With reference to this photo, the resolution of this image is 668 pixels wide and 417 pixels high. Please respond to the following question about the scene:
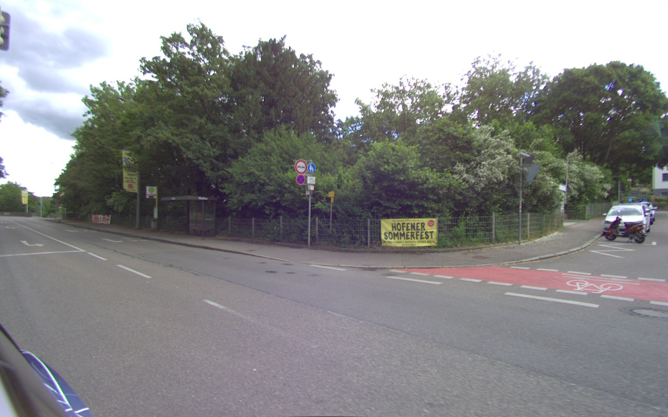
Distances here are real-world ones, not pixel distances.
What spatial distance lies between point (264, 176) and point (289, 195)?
2.24 m

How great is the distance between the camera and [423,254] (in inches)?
474

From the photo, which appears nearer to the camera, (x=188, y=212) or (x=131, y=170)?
(x=188, y=212)

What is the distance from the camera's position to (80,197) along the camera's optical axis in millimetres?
57622

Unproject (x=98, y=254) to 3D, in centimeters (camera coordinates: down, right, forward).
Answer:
(174, -876, 1323)

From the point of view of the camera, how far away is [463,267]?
401 inches

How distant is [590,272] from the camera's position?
870 cm

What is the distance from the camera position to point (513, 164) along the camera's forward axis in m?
13.5

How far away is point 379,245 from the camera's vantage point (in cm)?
1300

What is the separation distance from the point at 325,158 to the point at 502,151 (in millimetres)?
8838

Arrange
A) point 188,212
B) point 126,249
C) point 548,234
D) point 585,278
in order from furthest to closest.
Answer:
point 188,212, point 548,234, point 126,249, point 585,278

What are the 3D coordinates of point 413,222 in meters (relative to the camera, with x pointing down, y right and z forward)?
(0.53, 3.10, 12.71)

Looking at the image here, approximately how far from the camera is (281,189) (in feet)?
56.8

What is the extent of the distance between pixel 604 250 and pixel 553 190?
430 centimetres

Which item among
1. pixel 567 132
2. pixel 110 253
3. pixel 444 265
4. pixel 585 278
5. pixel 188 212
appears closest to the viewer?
pixel 585 278

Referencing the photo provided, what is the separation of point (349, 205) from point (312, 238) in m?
2.24

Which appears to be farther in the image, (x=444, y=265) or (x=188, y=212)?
(x=188, y=212)

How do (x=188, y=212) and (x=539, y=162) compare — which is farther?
(x=188, y=212)

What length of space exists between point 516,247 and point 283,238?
968 cm

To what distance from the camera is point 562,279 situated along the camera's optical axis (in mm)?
8001

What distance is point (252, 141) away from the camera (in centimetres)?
1947

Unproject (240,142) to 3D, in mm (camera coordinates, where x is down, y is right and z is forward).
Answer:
(-3732, -5204, 20503)

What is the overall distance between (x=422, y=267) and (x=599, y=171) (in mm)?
24749
